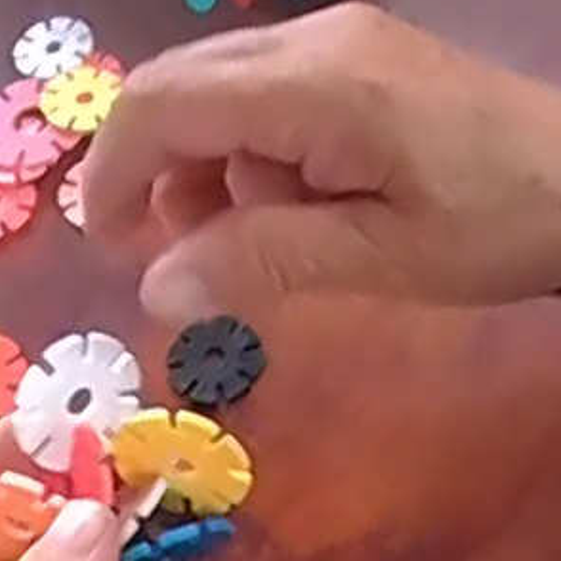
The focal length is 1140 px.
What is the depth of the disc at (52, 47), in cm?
46.5
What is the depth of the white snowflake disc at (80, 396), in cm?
26.2
